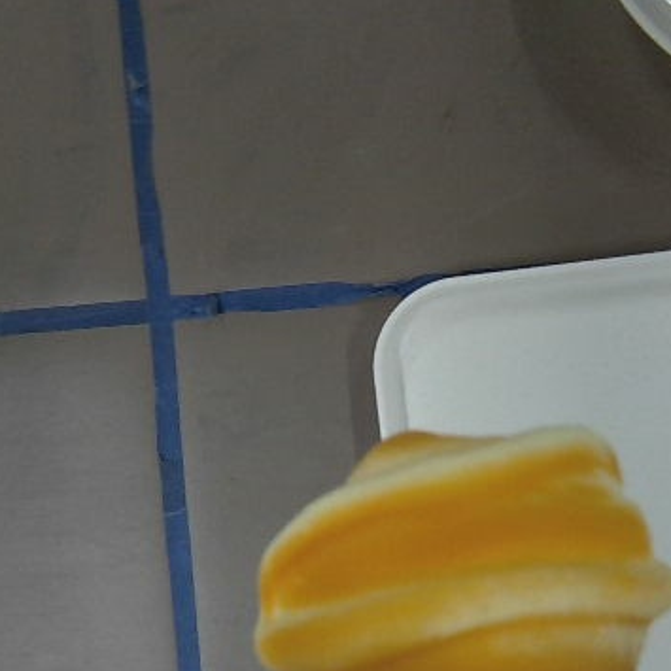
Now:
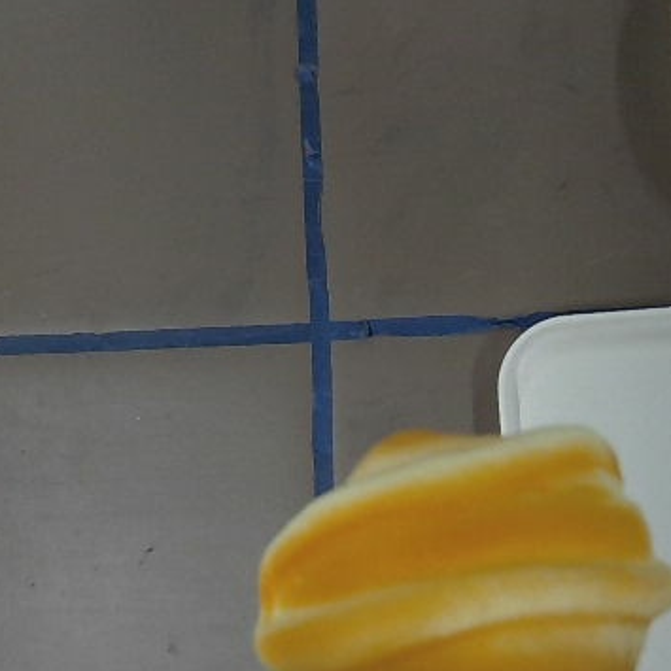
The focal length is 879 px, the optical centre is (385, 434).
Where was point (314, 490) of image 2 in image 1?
[163, 504]
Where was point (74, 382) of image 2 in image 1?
out of view
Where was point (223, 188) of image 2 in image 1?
[33, 136]
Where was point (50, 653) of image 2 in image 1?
out of view
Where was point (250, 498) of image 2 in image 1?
[85, 516]
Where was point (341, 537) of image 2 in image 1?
moved
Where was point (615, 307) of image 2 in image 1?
[517, 264]
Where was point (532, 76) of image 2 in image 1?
out of view
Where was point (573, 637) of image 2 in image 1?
moved
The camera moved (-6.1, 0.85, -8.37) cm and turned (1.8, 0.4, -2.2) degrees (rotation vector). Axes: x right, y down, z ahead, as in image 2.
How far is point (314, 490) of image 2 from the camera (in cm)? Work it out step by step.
Same point in image 1: (163, 504)
Lens distortion: small
Without the rotation = (163, 504) rotated by (-1.8, -0.4, 2.2) degrees = (153, 523)
Shift in x = 153 - 314 = -161 px
Pixels from centre = 153 - 385 = -232 px
Depth = (focal length · move right - pixels from centre · move ahead) / shift = (879 · (-6.1) - (-232) · (-8.37)) / (-161) = (-5361.9 - 1941.84) / (-161) = -7303.74 / (-161) = 45.4 cm
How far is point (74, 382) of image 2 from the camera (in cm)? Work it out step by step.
Same point in image 1: out of view, so can't triangulate
Estimated depth ≈ 46.0 cm
